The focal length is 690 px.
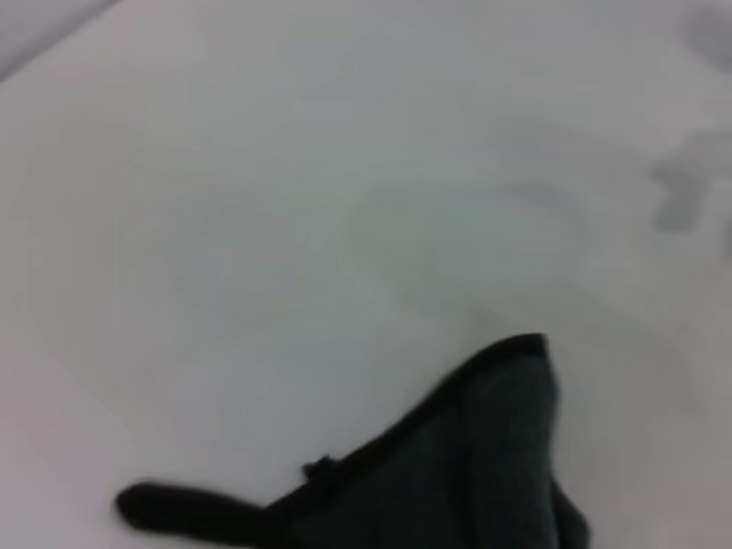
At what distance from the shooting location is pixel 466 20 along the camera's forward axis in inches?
14.20

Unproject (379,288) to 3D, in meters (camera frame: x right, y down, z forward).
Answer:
(0.008, 0.004, 0.264)

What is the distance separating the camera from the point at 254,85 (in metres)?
0.324

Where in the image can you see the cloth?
(469, 480)

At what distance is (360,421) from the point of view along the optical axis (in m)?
0.233

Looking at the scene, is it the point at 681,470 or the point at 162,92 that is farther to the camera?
the point at 162,92

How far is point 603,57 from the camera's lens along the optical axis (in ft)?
1.146

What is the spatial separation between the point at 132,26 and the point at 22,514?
0.767ft

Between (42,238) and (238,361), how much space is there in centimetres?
9.3

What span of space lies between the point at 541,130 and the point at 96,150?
0.638 ft

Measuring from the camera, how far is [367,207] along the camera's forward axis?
0.940 ft

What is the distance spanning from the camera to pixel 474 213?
0.288 metres

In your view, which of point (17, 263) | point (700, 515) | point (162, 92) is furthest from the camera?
point (162, 92)

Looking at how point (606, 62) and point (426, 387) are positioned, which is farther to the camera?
point (606, 62)

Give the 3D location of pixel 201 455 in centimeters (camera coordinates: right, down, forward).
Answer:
(-5.0, 5.7, 22.4)

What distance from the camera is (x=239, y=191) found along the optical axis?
287mm

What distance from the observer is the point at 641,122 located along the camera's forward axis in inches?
12.76

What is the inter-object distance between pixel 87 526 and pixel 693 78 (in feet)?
1.075
